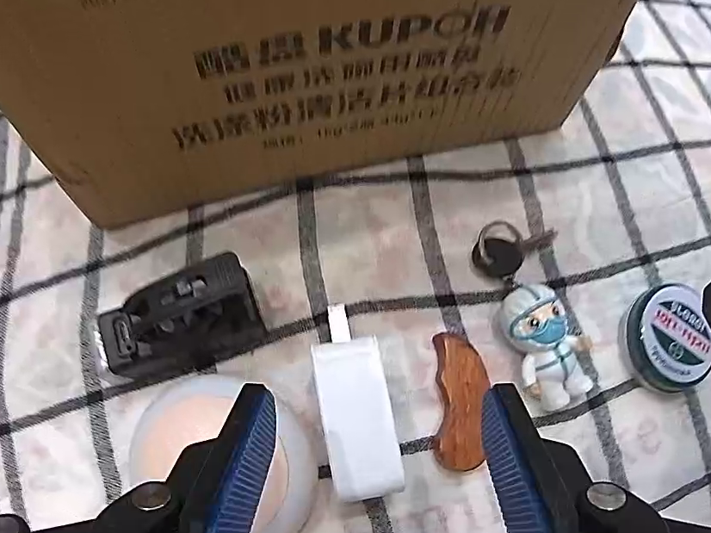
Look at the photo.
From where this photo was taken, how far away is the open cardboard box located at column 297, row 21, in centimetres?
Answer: The depth is 13.8 centimetres.
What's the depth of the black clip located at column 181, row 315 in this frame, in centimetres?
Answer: Somewhere near 18.5 centimetres.
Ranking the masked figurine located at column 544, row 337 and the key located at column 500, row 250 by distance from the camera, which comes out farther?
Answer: The key is deeper.
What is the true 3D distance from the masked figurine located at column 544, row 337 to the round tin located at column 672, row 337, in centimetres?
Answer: roughly 6.6 centimetres
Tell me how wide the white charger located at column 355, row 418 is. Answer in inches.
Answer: Looks like 0.9 inches.
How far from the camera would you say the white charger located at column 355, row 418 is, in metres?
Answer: That's 0.164 metres.
